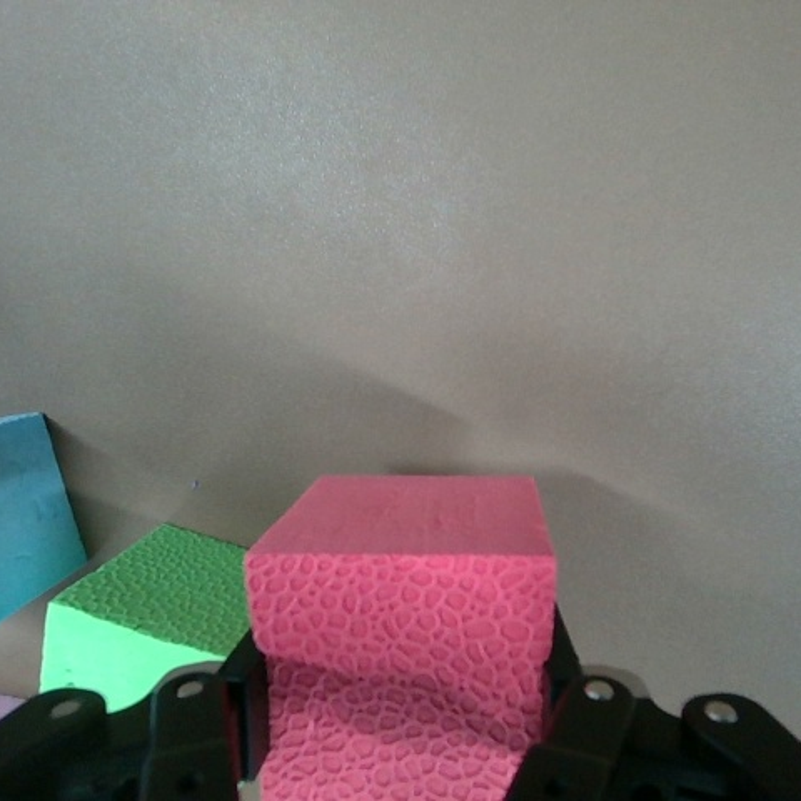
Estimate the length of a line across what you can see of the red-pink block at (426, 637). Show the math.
Actual size: about 5.9 cm
Opposite edges: (256, 637), (549, 637)
Size in the image = 549 - 256 = 293 px
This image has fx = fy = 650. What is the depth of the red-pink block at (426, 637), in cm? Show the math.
Depth = focal length * actual size / size in the image = 650 * 5.9 / 293 = 13.1 cm
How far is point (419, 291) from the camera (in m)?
0.208
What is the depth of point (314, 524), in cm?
14.3
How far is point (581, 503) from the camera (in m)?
0.217
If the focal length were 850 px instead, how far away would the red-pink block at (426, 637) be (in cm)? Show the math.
Depth = focal length * actual size / size in the image = 850 * 5.9 / 293 = 17.1 cm
